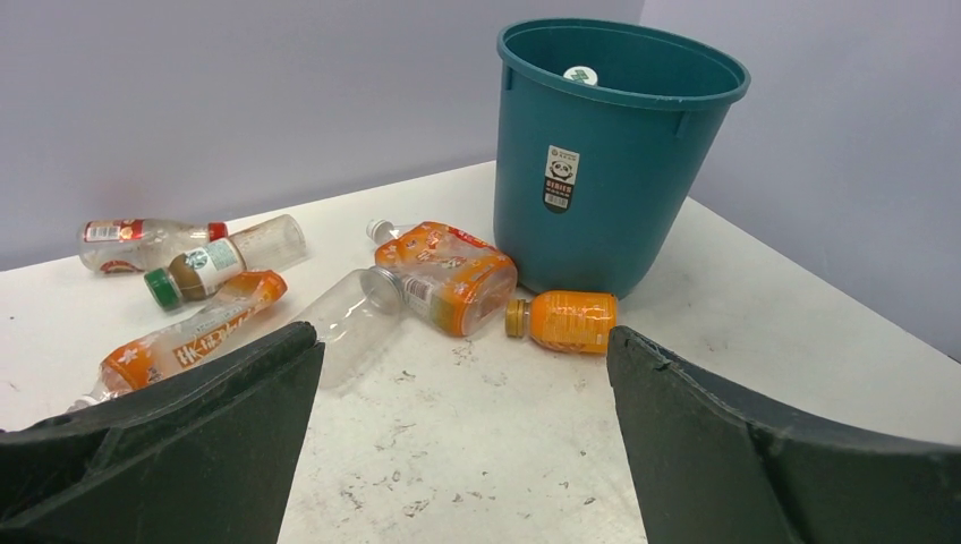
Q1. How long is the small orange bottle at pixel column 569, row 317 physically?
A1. 0.114 m

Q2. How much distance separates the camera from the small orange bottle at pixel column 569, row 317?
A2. 0.509 m

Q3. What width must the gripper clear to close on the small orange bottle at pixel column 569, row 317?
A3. 0.062 m

